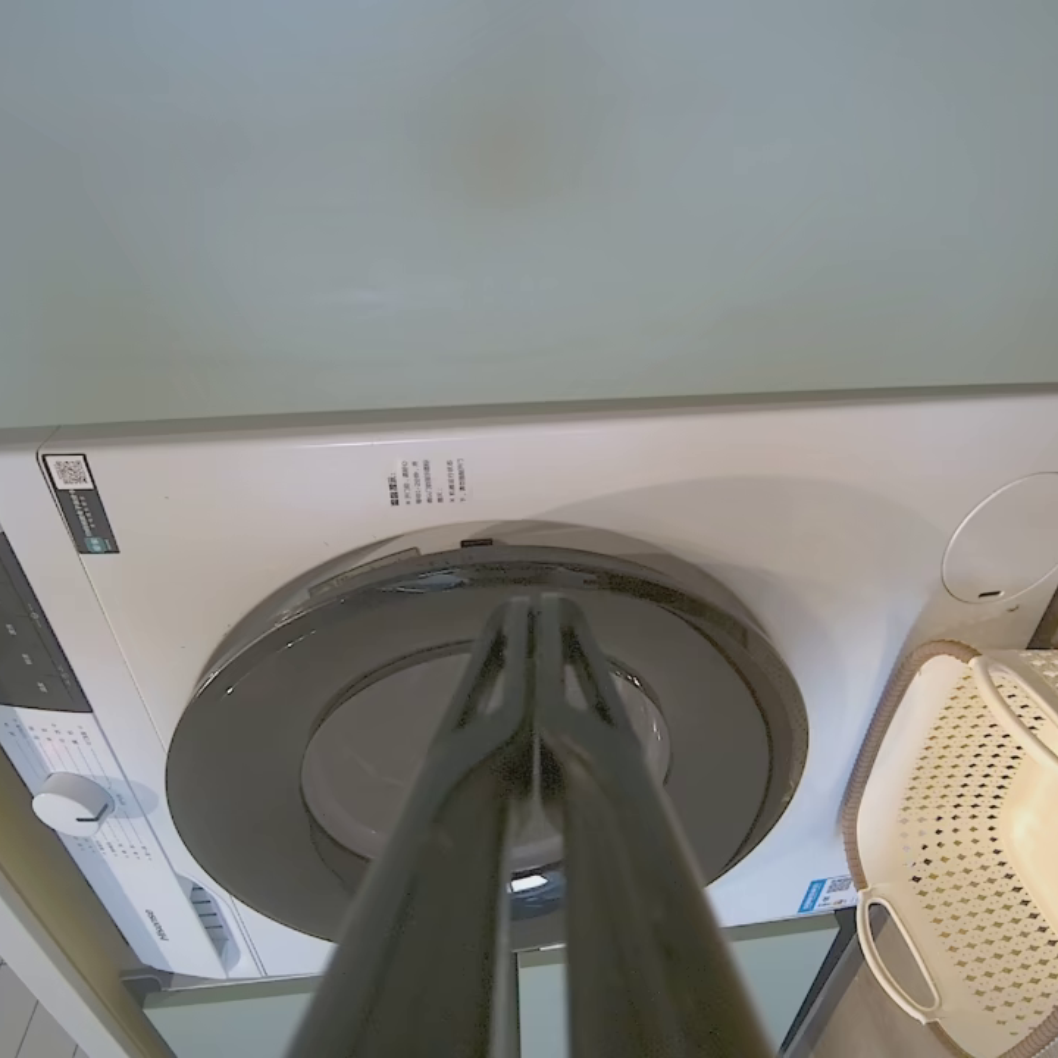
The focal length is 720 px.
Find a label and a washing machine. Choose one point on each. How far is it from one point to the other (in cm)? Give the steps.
Label: at (423, 479), depth ≈ 41.9 cm
Washing machine: at (209, 589), depth ≈ 43.7 cm
Gap across the image ≈ 15.0 cm
Depth gap = 43.7 - 41.9 = 1.8 cm
Straight-line distance = sqrt(gap across the image^2 + depth gap^2) = sqrt(15.0^2 + 1.8^2) = 15.1 cm
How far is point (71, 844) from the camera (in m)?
0.592
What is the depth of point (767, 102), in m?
0.339
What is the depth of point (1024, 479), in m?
0.481
